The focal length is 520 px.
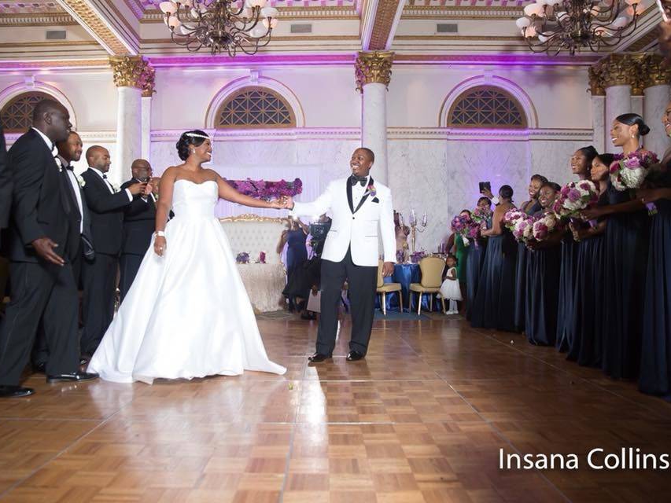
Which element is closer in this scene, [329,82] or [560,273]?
[560,273]

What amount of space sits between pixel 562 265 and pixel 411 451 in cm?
342

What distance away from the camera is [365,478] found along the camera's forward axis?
6.66 feet

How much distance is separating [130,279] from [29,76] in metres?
9.62

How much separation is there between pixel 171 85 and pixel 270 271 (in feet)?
19.5

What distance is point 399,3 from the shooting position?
912 cm

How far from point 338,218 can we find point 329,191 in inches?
11.1

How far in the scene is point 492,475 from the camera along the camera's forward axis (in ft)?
6.78

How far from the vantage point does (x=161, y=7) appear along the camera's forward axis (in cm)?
865

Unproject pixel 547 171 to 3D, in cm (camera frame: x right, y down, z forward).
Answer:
(482, -182, 1202)

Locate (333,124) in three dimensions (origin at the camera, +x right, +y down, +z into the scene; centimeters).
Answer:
(-4, -290, 1191)

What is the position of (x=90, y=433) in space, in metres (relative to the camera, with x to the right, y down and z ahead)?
(-1.20, 0.89, 2.52)

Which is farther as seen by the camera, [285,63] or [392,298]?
[285,63]

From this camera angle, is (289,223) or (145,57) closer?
(289,223)

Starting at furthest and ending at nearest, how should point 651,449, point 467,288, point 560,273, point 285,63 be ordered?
point 285,63 > point 467,288 > point 560,273 > point 651,449

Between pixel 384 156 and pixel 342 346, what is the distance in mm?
6637

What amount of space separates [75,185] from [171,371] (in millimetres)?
1629

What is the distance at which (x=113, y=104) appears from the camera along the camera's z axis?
39.3ft

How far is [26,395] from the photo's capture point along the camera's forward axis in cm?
324

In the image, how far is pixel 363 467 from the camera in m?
2.14

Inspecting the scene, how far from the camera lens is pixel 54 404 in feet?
10.1

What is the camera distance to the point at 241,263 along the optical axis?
28.6 ft

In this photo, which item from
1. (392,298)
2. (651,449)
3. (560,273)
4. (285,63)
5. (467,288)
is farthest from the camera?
(285,63)
